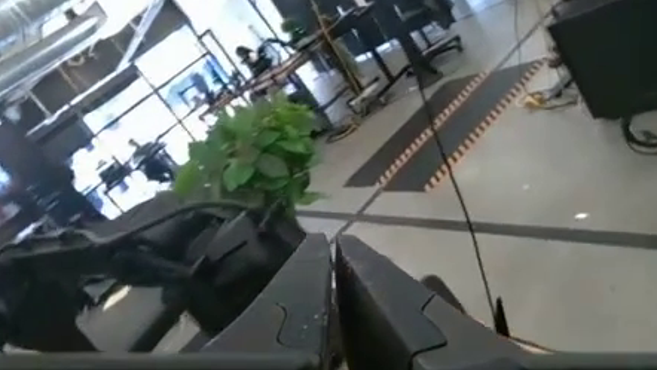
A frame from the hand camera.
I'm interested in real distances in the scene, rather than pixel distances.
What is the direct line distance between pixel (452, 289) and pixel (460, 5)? Roughly 12.8 feet.
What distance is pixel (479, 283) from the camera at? Close to 7.2 feet.
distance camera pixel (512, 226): Roughly 7.8 feet from the viewpoint.
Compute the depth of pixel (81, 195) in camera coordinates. Close to 3.3 feet.
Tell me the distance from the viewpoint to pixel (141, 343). That's 3.3 feet.
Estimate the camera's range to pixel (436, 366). Somewhere near 0.2 feet.
